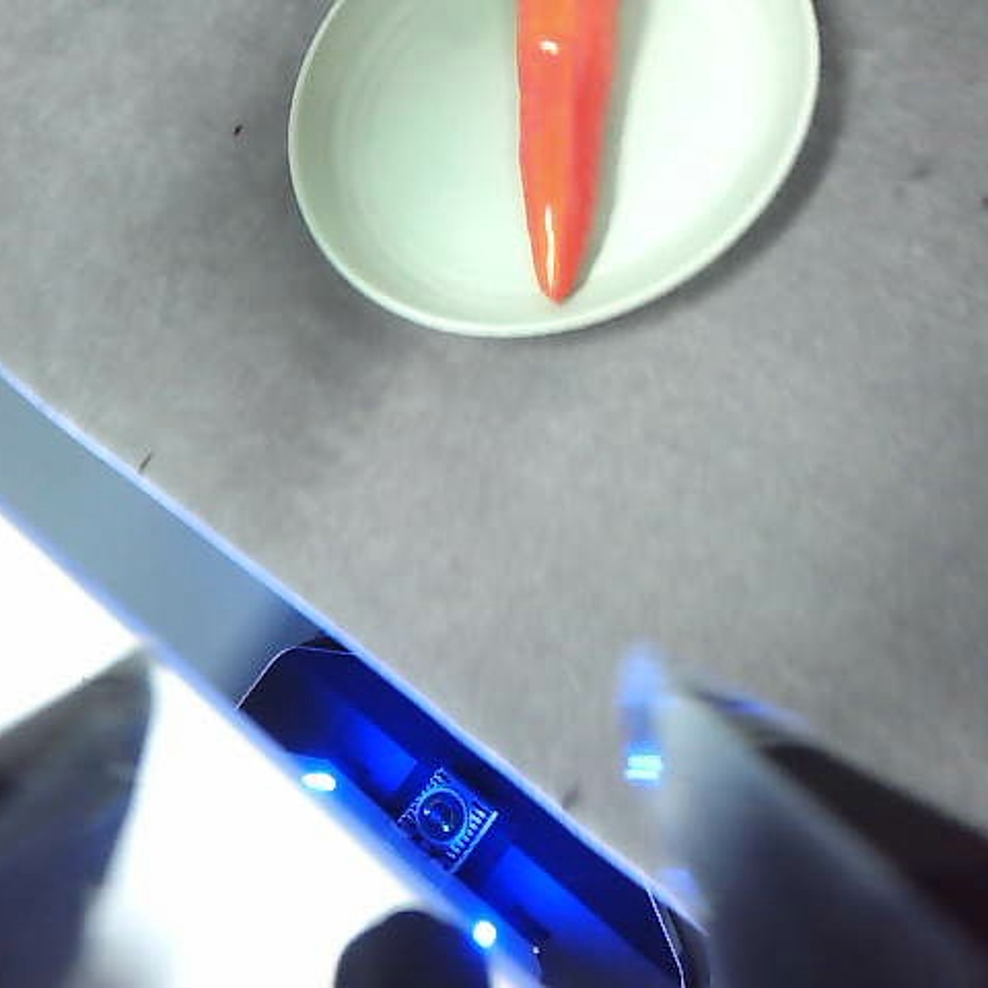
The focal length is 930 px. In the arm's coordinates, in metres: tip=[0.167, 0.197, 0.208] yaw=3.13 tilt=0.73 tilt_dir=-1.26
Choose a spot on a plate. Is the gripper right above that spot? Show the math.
Plate: at (402, 167)
Where the gripper would land: (554, 744)
Error right in the image ≈ -0.052 m
Error up in the image ≈ 0.234 m
Image right, in the arm's axes = (cos(yaw), sin(yaw)) = (cos(3.13), sin(3.13)) = (-1.000, 0.012)
Image up, in the arm's axes = (-sin(yaw), cos(yaw)) = (-0.012, -1.000)
Move = error right · image right + error up · image up = -0.052 · (-1.000, 0.012) + 0.234 · (-0.012, -1.000) = (0.049, -0.235) m
New position = tip + move = (0.167, 0.197) + (0.049, -0.235) = (0.216, -0.038) m
Length of the move = √(0.049² + (-0.235)²) = 0.240 m
Lined up (within 0.02 m)? 0.240 ≥ 0.02, so no
